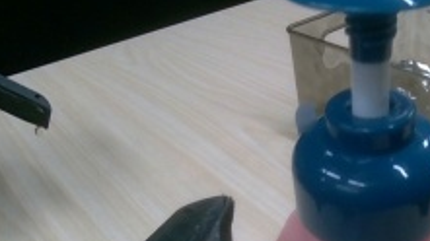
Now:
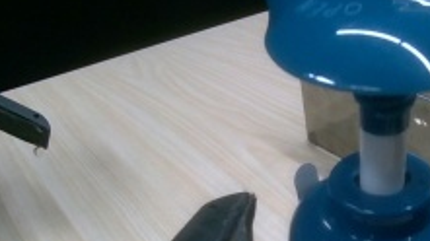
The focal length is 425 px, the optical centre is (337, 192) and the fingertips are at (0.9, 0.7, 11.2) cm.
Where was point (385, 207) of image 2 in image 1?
[373, 125]
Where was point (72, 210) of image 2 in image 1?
[75, 188]
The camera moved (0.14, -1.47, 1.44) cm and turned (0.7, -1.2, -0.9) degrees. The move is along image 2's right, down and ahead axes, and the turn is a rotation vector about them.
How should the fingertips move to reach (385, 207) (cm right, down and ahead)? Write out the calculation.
Match in image 1: (373, 125)
Lens distortion: small
With the camera's turn undone = (373, 125) rotated by (-0.7, 1.2, 0.9) degrees = (383, 131)
Disparity in y = 131 - 207 = -76 px
Pixels from centre = 131 - 192 = -61 px
Depth = (focal length * move down - pixels from centre * move ahead) / disparity = (425 * (-1.47) - (-61) * 1.44) / (-76) = (-624.75 - (-87.84)) / (-76) = -536.91 / (-76) = 7.1 cm
Right of the camera = (x - centre x) * depth / focal length = (385 - 337) * 7.1 / 425 = 0.8 cm
Down from the camera = (y - centre y) * depth / focal length = (207 - 192) * 7.1 / 425 = 0.3 cm
From the fingertips = (right, down, depth) - fingertips = (0.8, 0.3, 7.1) - (0.9, 0.7, 11.2) = (-0.1, -0.4, -4.1) cm
Between the fingers? maybe
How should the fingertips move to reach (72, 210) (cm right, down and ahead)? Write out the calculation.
Match in image 1: (75, 188)
Lens distortion: small
With the camera's turn undone = (75, 188) rotated by (-0.7, 1.2, 0.9) degrees = (87, 189)
Disparity in y = 189 - 210 = -21 px
Pixels from centre = 189 - 192 = -3 px
Depth = (focal length * move down - pixels from centre * move ahead) / disparity = (425 * (-1.47) - (-3) * 1.44) / (-21) = (-624.75 - (-4.32)) / (-21) = -620.43 / (-21) = 29.5 cm
Right of the camera ≈ -18.5 cm
Down from the camera ≈ 1.3 cm
From the fingertips = (right, down, depth) - fingertips = (-18.5, 1.3, 29.5) - (0.9, 0.7, 11.2) = (-19.4, 0.6, 18.3) cm
Between the fingers? no
